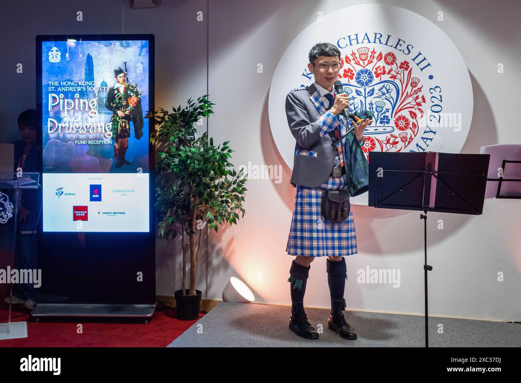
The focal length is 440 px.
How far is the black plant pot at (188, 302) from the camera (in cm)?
357.4
